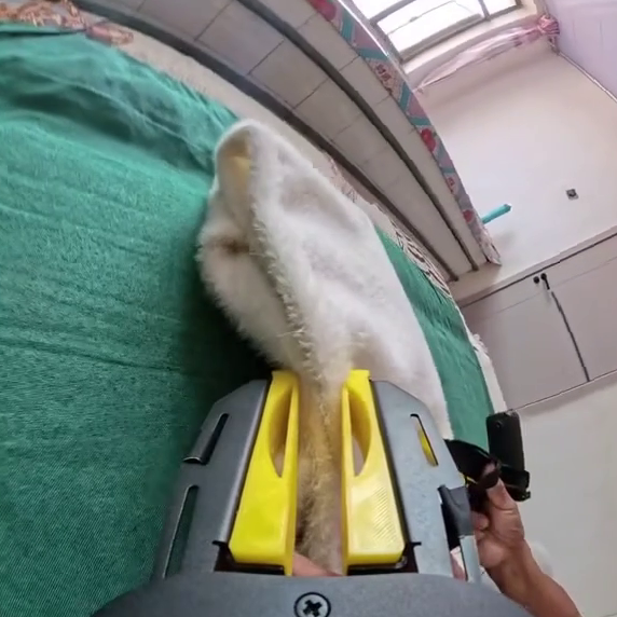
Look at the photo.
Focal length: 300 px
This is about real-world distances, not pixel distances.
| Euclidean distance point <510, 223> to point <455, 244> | 918 mm |
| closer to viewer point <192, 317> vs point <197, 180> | point <192, 317> |
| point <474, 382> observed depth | 992 mm |
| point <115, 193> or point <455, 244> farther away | point <455, 244> |
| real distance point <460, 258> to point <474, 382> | 1977 mm |
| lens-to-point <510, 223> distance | 2692 mm |
